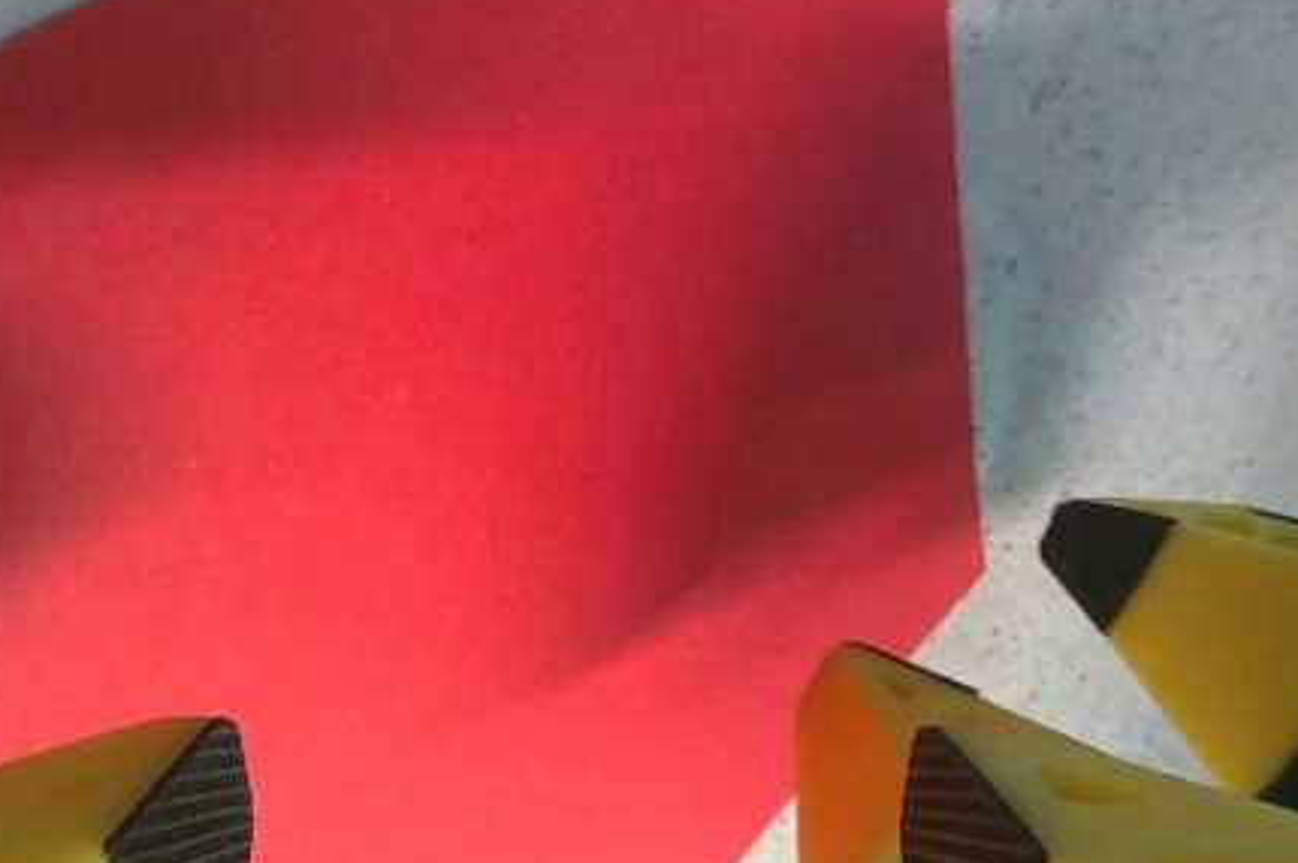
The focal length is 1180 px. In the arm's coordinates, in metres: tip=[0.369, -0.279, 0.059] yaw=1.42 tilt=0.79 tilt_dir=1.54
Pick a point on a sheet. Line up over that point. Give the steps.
Sheet: at (375, 321)
Spot straight below the gripper: (253, 545)
Error right in the picture ≈ 0.017 m
Error up in the picture ≈ 0.022 m
Picture right, in the arm's axes = (cos(yaw), sin(yaw)) = (cos(1.42), sin(1.42)) = (0.150, 0.989)
Picture up, in the arm's axes = (-sin(yaw), cos(yaw)) = (-0.989, 0.150)
Move = error right * picture right + error up * picture up = 0.017 * (0.150, 0.989) + 0.022 * (-0.989, 0.150) = (-0.019, 0.020) m
Goal = tip + move = (0.369, -0.279) + (-0.019, 0.020) = (0.350, -0.259) m
Length of the move = sqrt((-0.019)^2 + 0.020^2) = 0.028 m
Lined up before moving (within 0.02 m)? 0.028 >= 0.02, so no
